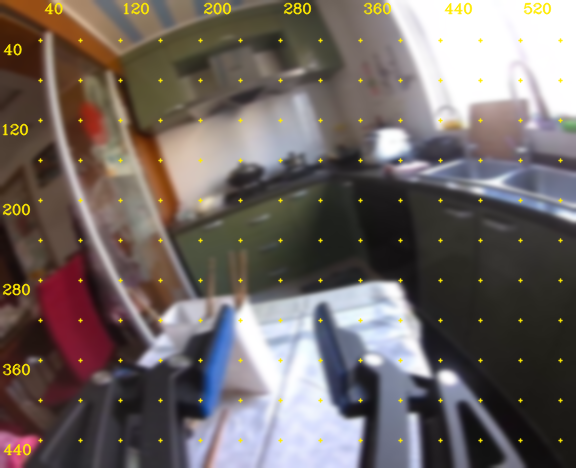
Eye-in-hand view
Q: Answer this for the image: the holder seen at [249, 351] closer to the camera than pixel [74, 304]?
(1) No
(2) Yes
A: (2)
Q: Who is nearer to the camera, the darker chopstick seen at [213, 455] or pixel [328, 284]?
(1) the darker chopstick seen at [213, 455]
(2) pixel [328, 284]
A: (1)
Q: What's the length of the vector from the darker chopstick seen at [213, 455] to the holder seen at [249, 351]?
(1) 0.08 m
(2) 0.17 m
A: (2)
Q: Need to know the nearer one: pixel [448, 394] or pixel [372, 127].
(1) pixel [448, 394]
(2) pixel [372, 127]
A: (1)
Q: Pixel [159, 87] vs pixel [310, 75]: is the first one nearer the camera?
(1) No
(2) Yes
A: (2)
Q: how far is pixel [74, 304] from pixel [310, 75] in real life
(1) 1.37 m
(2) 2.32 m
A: (2)
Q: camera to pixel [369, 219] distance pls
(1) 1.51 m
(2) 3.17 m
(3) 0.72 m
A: (1)
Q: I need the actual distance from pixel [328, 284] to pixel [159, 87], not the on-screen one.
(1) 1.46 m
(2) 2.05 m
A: (2)
